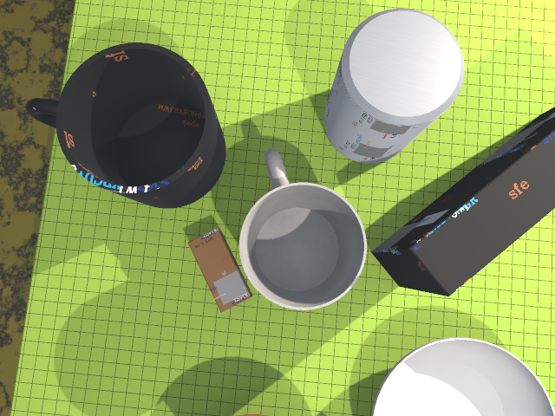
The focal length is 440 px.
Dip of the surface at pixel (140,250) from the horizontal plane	0°
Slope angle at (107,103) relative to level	89°
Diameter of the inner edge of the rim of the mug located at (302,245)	7.6cm
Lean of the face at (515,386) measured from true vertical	48°
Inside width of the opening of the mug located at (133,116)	8.9cm
